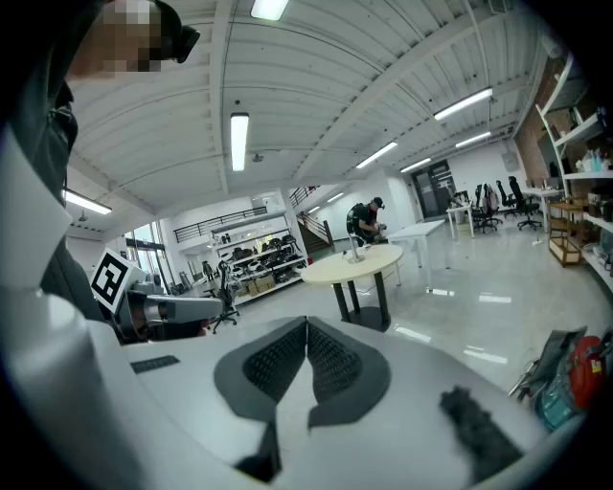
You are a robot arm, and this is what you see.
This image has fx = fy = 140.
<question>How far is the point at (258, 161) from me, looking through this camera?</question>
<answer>2.09 meters.</answer>
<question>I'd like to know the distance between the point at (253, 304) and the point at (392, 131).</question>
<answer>5.09 meters.</answer>
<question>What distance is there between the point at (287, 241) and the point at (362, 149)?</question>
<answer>3.17 meters.</answer>
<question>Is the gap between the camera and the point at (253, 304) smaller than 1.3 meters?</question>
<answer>No.</answer>
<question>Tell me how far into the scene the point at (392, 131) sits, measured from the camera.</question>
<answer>2.57 meters.</answer>
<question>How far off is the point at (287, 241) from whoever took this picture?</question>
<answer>3.42 meters.</answer>
